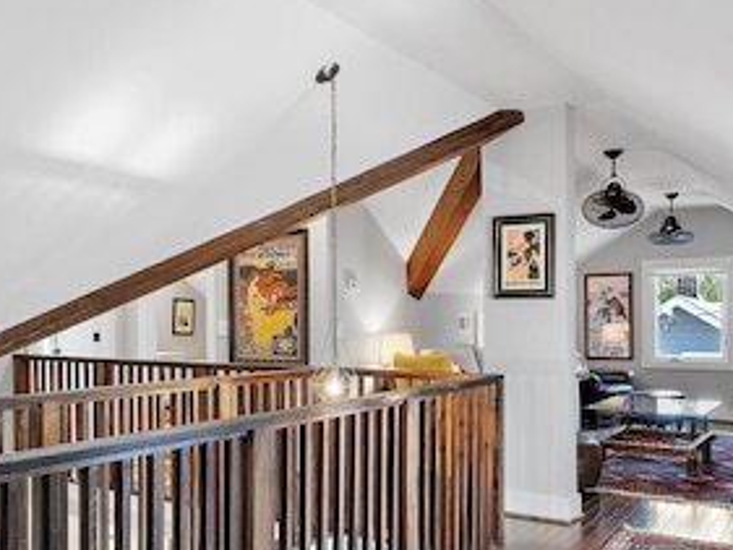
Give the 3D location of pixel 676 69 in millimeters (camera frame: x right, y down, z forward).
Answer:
(932, -617, 2614)

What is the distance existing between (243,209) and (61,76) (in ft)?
7.10

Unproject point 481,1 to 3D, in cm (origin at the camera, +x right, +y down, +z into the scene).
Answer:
(45, -111, 347)

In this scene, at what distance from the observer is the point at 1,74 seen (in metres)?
2.68

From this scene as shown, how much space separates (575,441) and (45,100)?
3751 millimetres

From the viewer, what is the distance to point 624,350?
10.5 m

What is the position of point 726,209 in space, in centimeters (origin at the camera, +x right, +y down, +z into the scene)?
(417, -73, 999)

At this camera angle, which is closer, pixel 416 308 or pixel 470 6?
pixel 470 6

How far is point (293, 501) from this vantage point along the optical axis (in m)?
2.85

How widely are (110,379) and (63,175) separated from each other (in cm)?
273

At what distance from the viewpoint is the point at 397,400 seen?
3281 mm

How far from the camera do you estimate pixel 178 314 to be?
8.20m

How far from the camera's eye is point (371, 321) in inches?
311

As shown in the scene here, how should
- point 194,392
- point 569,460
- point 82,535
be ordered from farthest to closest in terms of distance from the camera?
point 569,460, point 194,392, point 82,535

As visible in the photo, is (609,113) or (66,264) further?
(609,113)

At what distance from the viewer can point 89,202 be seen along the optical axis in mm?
3774

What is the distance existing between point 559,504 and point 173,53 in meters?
3.53

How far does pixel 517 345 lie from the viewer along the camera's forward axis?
17.5 feet

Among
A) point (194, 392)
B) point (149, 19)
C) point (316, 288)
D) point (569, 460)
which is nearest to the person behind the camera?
point (149, 19)

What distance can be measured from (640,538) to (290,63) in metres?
3.16

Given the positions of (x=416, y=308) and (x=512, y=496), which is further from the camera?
(x=416, y=308)

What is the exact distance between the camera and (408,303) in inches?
333

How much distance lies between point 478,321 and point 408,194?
165 centimetres
